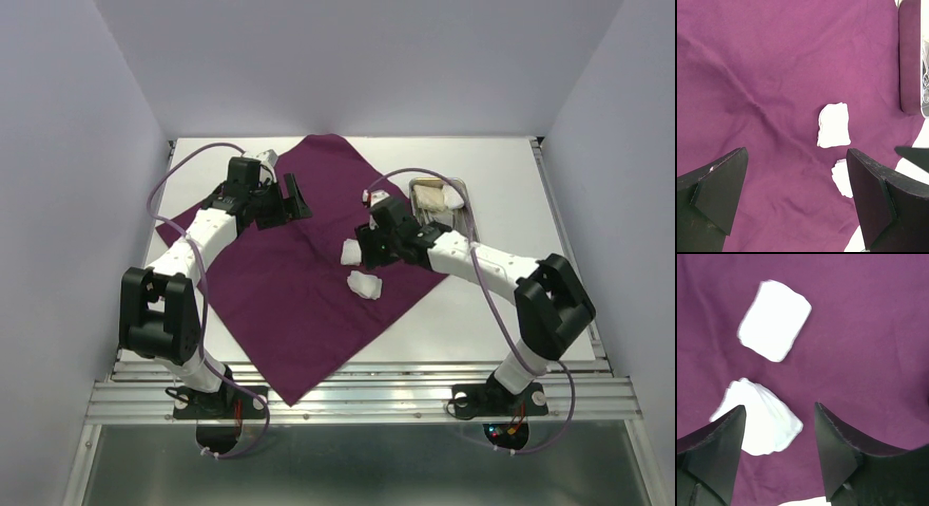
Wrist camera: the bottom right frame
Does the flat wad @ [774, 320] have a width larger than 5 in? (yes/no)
no

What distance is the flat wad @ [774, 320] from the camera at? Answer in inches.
7.8

